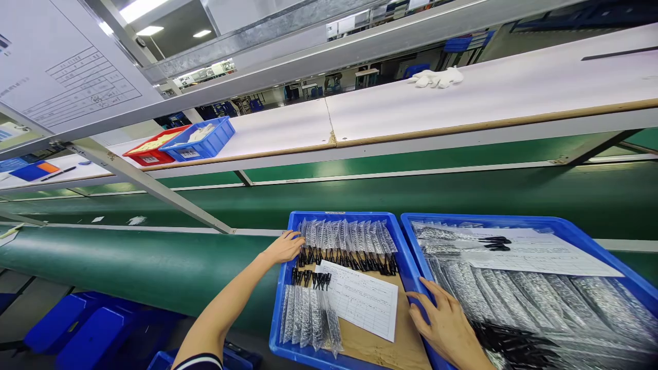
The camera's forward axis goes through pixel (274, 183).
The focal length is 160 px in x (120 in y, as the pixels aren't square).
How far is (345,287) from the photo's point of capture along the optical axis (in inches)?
19.34

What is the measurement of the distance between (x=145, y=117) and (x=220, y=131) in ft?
0.60

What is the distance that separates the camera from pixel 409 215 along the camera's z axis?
1.791 feet

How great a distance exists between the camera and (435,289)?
1.214 ft

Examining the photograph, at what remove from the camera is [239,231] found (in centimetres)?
86.8

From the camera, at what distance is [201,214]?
695 mm

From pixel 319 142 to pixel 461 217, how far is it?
0.62m

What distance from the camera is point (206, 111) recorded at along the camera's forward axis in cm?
643.5

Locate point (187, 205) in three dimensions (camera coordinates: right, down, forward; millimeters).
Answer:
(-338, 112, 628)

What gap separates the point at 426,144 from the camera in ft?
0.98

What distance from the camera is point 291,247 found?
51.1 cm

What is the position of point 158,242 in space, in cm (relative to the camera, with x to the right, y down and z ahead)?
(-69.5, 45.8, 95.9)

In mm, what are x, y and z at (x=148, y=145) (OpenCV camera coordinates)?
(-384, -158, 491)

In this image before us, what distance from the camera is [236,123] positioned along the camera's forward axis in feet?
1.78

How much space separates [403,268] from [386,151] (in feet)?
1.56
